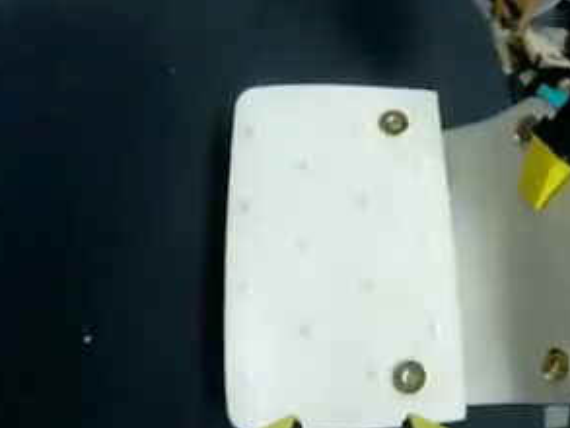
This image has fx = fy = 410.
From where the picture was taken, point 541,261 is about 20 cm away.
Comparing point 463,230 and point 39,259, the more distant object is point 463,230.
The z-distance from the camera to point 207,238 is 26 cm.
